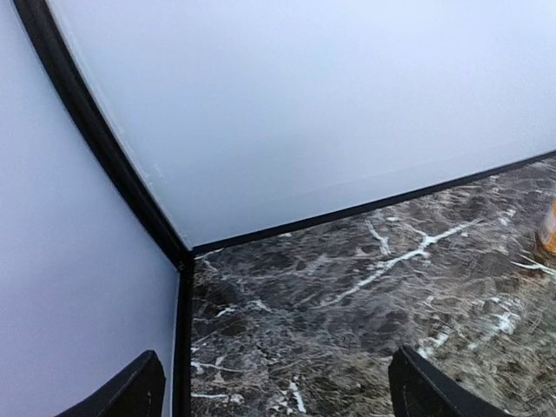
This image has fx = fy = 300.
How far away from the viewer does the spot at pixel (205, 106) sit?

13.8 inches.

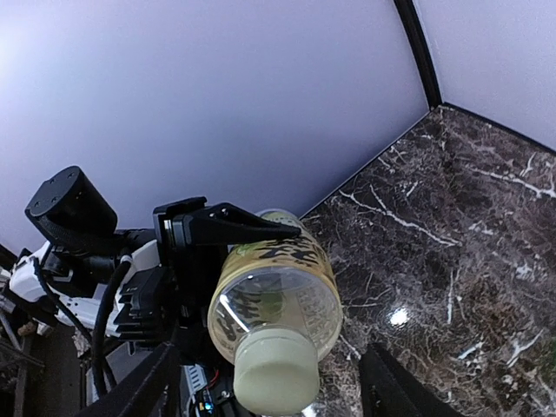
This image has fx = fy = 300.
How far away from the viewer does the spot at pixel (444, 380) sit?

12.0 inches.

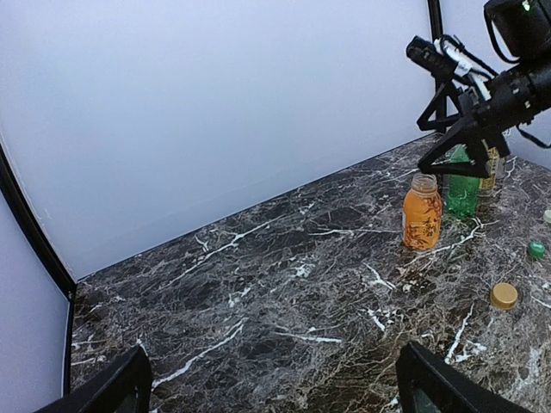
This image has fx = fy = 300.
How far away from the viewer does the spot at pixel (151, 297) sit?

17.7 inches.

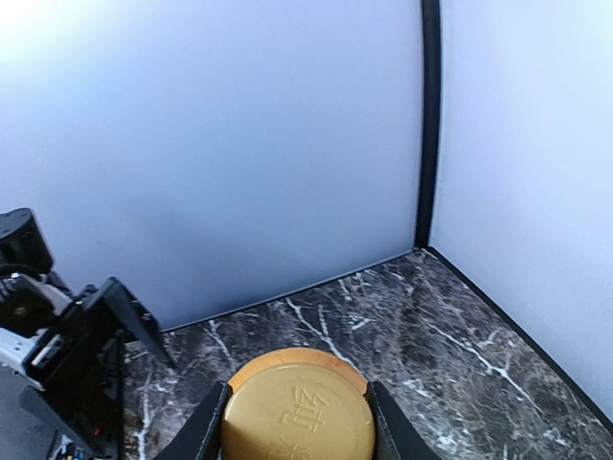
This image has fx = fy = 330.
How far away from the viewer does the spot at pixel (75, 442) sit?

6.5 inches.

